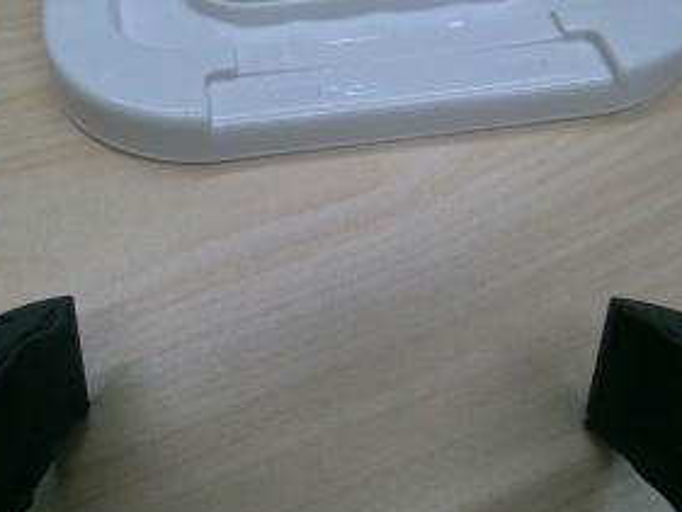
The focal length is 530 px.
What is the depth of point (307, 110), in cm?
11.5
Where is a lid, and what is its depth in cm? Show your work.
Position in the image: (357, 74)
Edges: (57, 81), (673, 81)
Apparent size = 673 − 57 = 616 px
True size ≈ 14.6 cm
Distance = focal length × true size / apparent size = 530 × 14.6 / 616 = 12.6 cm
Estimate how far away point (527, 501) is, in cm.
9.0
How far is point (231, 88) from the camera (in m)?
0.117
